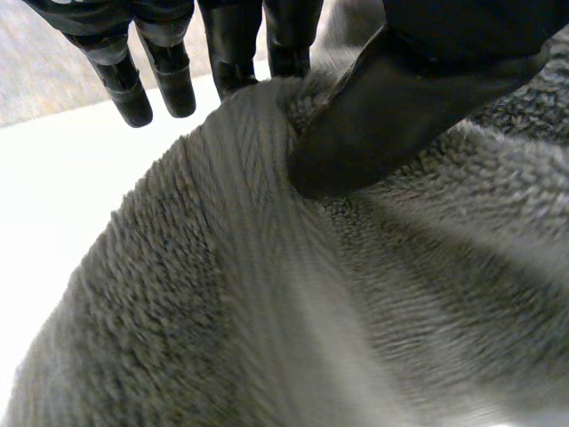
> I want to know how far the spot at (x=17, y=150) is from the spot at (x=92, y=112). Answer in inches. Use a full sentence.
In the real scene, the spot at (x=17, y=150) and the spot at (x=92, y=112) are separated by 6.2 in, point to point.
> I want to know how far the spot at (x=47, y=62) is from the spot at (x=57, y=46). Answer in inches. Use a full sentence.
In the real scene, the spot at (x=47, y=62) and the spot at (x=57, y=46) are separated by 1.2 in, point to point.
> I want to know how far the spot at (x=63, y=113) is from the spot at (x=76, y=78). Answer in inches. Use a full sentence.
In the real scene, the spot at (x=63, y=113) and the spot at (x=76, y=78) are separated by 2.6 in, point to point.
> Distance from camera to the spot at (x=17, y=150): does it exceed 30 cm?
Yes.
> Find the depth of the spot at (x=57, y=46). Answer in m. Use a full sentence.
Measured from the camera, the spot at (x=57, y=46) is 0.556 m away.
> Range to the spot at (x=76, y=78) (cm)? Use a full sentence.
The spot at (x=76, y=78) appears at a camera distance of 58.7 cm.
